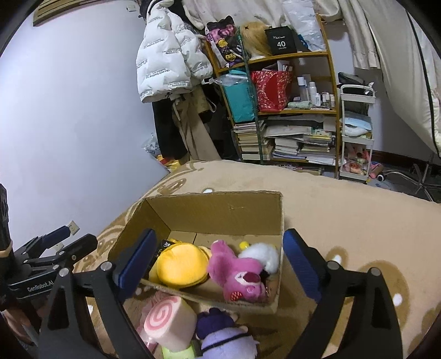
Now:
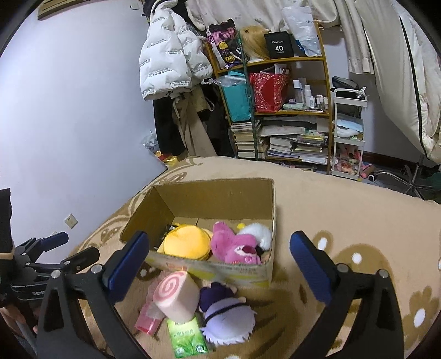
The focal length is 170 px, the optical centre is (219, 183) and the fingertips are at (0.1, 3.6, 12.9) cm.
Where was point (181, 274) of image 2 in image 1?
[174, 301]
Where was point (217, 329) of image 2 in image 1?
out of view
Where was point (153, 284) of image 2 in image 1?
[147, 306]
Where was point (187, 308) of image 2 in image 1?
[181, 338]
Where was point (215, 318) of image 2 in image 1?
[212, 351]
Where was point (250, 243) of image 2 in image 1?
[253, 270]
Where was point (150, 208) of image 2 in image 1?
[142, 223]
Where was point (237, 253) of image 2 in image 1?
[238, 281]
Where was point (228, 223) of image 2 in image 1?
[230, 240]
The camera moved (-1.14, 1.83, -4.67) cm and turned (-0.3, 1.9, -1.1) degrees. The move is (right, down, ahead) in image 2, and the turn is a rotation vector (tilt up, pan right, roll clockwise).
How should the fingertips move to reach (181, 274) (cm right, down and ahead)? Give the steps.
In image 1: (174, 301)
Lens distortion: too large to triangulate
Estimated depth ≈ 23.8 cm
Right of the camera ≈ -6.1 cm
Down from the camera ≈ 14.5 cm
Offset = (right, down, depth) - fingertips = (-6.1, 14.5, 23.8) - (0.1, 3.6, 12.9) = (-6.2, 10.9, 10.9) cm
Between the fingers? no
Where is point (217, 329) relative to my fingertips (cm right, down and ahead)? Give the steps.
In image 1: out of view, so can't triangulate
Estimated depth ≈ 16.4 cm
Right of the camera ≈ -0.3 cm
Down from the camera ≈ 19.5 cm
Offset = (right, down, depth) - fingertips = (-0.3, 19.5, 16.4) - (0.1, 3.6, 12.9) = (-0.4, 15.9, 3.5) cm
Between the fingers? no
